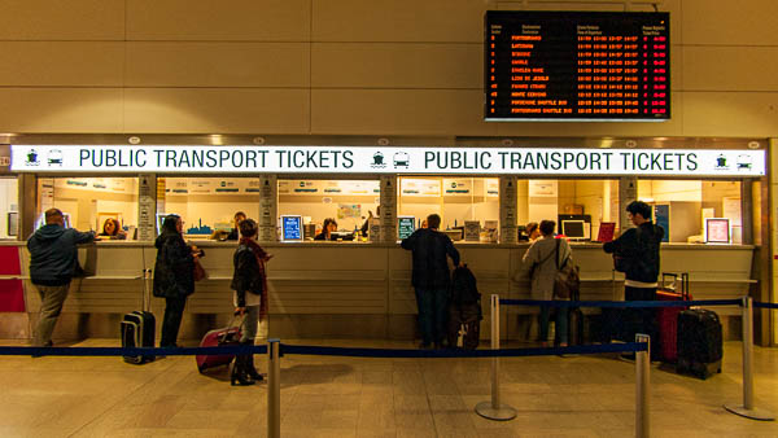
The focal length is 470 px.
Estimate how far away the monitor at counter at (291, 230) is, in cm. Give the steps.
Endpoints: (291, 215), (291, 241)
Physical span ≈ 35.7 cm
Apparent span = 241 - 215 = 26 px
Depth = focal length * physical span / apparent span = 470 * 35.7 / 26 = 645.3 cm
